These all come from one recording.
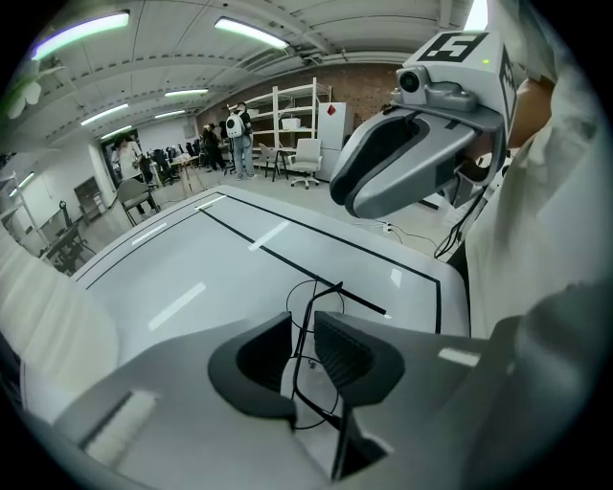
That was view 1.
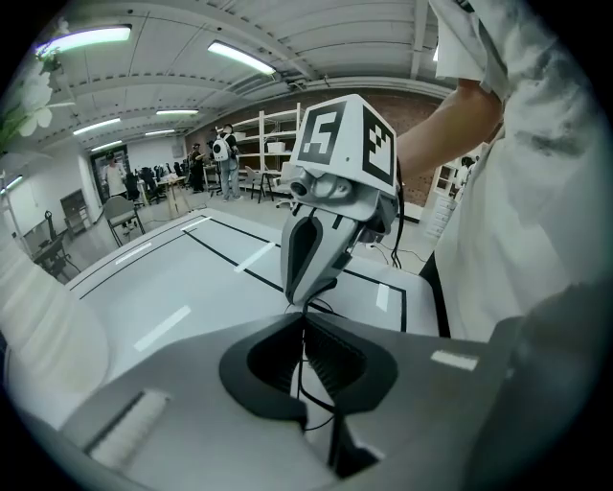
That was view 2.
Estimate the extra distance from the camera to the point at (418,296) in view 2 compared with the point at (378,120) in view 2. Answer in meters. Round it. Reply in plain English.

Something like 0.08 m.

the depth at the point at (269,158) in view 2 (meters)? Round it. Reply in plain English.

3.56 m, roughly.

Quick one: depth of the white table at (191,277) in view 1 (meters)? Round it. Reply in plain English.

I'd say 0.15 m.

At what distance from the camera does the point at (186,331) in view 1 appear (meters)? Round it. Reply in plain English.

It's about 0.10 m away.

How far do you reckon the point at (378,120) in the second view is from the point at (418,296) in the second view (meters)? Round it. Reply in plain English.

Around 0.22 m.

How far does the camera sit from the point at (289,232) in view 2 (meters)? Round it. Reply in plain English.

0.17 m from the camera.

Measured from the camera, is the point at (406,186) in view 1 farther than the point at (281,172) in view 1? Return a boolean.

False

